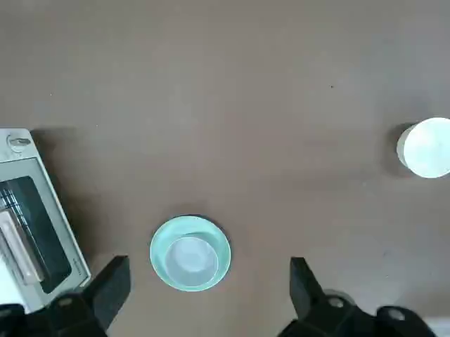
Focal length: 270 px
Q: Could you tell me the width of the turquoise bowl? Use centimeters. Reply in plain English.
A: My estimate is 18.8 centimeters.
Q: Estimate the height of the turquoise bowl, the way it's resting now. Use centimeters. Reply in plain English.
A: It's 1.6 centimeters tall.
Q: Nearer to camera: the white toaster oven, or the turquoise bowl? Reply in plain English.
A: The white toaster oven is closer to the camera.
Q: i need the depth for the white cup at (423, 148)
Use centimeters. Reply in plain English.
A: The camera is 54.8 centimeters from the white cup at (423, 148).
